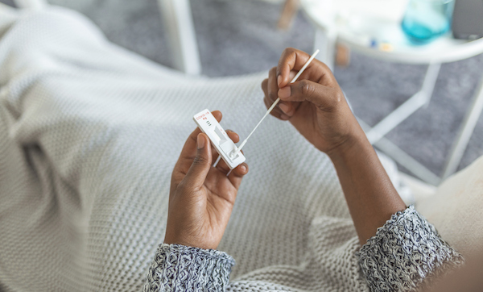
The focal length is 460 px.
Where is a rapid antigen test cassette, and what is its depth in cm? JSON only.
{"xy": [219, 139], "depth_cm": 46.5}
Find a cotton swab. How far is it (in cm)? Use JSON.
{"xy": [276, 102], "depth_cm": 49.0}
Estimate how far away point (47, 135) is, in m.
0.609
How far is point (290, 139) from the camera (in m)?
0.603
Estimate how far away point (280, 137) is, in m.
0.608
